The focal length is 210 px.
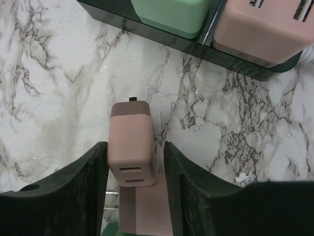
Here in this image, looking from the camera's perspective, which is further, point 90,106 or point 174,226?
point 90,106

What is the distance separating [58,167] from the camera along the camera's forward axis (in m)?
0.19

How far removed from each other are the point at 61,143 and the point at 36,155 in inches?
1.11

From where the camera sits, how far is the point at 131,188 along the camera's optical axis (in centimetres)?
15.1

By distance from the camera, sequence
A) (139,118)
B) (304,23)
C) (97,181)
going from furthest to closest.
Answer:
(139,118), (97,181), (304,23)

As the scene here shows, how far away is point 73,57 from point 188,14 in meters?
0.12

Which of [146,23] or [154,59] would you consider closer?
[146,23]

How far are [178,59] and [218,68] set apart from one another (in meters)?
0.03

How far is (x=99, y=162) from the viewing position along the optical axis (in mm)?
115

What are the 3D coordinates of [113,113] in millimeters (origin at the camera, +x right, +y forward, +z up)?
(-28, 137, 3)

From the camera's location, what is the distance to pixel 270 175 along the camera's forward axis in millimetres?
163

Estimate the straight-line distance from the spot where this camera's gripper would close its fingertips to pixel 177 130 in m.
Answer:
0.04

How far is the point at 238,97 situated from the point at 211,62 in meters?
0.03

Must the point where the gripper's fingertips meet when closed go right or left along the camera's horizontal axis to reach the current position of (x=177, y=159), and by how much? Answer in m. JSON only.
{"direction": "right", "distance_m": 0.025}

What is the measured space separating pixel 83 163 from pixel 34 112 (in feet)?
0.40

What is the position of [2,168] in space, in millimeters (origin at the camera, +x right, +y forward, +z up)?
(-149, 195, -49)

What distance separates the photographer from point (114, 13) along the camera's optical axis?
14.5 cm

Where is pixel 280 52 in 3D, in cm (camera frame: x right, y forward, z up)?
(5.8, 10.4, 3.1)

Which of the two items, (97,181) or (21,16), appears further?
(21,16)

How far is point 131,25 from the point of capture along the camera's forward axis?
0.511 feet

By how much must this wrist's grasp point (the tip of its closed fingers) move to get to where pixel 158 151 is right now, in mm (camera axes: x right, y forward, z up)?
(16, 25, -8)

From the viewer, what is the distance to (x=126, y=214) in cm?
15.1

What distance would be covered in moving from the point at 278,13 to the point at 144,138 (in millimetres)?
87

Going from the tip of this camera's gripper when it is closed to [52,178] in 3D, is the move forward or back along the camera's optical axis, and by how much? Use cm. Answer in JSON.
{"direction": "back", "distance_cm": 6.7}

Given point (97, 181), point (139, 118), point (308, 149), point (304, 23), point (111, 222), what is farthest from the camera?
point (111, 222)

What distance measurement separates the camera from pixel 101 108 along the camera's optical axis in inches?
7.07

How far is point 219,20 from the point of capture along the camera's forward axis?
0.10m
